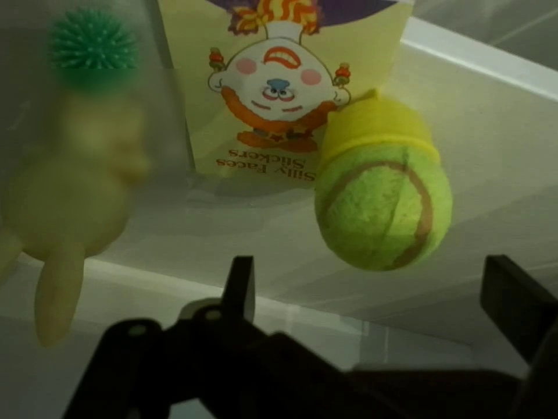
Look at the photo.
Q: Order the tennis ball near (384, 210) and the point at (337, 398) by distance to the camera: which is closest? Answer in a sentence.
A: Of the tennis ball near (384, 210) and the point at (337, 398), the camera is closer to the point at (337, 398).
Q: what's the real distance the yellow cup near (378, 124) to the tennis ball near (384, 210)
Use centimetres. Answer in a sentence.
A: The yellow cup near (378, 124) and the tennis ball near (384, 210) are 4.4 cm apart.
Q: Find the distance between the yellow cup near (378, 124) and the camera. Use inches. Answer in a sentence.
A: The camera is separated from the yellow cup near (378, 124) by 7.4 in.
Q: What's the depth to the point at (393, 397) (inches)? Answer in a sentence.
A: The z-distance from the camera to the point at (393, 397) is 3.4 in.
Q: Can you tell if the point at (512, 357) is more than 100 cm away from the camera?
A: No.
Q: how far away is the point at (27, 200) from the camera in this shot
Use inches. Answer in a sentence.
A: The distance from the camera to the point at (27, 200) is 7.8 in.
